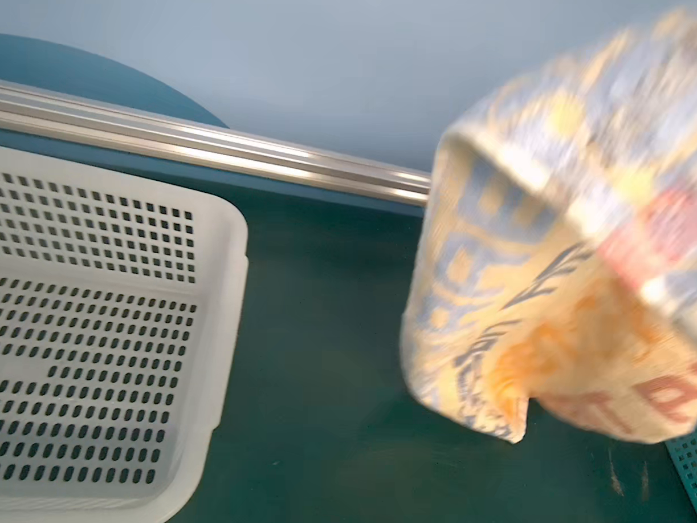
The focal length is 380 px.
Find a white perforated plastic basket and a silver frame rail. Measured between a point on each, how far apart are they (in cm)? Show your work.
White perforated plastic basket: pixel (47, 283), depth ≈ 34.5 cm
Silver frame rail: pixel (240, 147), depth ≈ 43.9 cm
Gap in the image plane ≈ 20.4 cm
Depth gap = 43.9 − 34.5 = 9.4 cm
Distance = √(gap in the image plane² + depth gap²) = √(20.4² + 9.4²) = 22.5 cm
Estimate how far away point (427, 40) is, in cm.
41.3
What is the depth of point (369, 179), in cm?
50.0
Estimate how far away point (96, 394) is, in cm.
32.1
